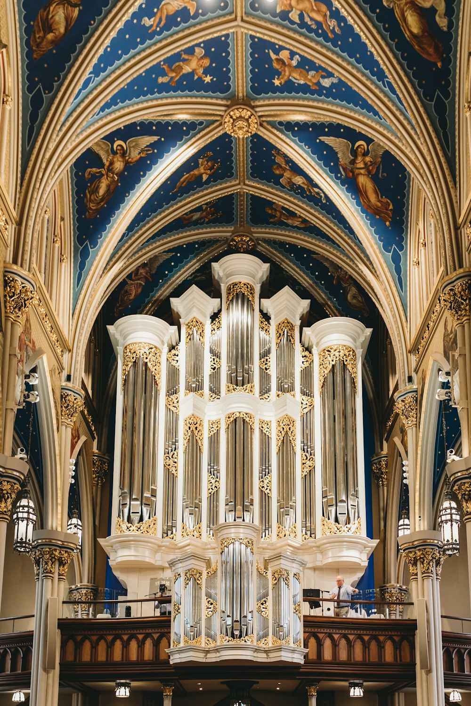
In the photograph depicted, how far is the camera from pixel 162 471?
23797 mm

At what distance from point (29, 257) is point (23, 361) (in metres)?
1.74

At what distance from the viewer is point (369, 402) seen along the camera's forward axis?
89.8 feet

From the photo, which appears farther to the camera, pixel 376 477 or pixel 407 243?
pixel 376 477

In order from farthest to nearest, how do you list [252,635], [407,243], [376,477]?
1. [376,477]
2. [407,243]
3. [252,635]

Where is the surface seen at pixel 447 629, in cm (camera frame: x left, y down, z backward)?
(-483, 633, -2441)

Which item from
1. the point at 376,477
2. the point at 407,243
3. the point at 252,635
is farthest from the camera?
the point at 376,477

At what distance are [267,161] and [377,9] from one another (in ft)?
19.9

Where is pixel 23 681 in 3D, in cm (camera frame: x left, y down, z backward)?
(397, 615, -2003)

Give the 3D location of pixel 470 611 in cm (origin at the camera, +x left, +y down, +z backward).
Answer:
(-559, 614, -2542)

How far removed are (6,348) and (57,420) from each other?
14.9ft

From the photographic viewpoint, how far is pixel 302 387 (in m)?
25.0

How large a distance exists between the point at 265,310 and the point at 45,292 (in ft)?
24.1

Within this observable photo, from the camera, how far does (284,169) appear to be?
78.0 ft

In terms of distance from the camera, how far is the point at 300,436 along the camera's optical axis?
24125 mm

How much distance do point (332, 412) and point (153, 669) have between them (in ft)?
24.4

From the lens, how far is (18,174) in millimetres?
18219

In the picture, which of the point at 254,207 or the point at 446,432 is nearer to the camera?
the point at 446,432

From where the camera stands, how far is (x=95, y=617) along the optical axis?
21484mm

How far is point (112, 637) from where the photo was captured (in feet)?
66.8

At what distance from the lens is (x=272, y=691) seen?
74.6ft

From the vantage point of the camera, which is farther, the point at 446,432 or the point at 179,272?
the point at 179,272

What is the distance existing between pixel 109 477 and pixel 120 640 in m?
6.93
